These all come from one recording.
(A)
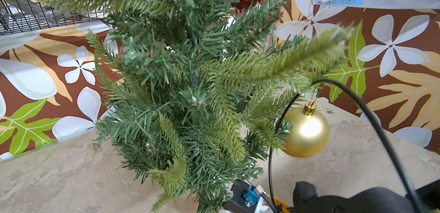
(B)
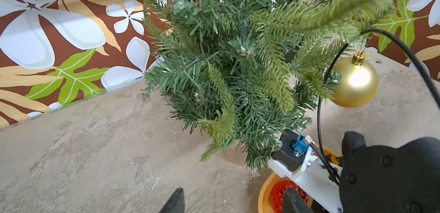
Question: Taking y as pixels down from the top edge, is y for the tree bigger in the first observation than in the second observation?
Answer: yes

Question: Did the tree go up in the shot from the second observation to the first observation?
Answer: no

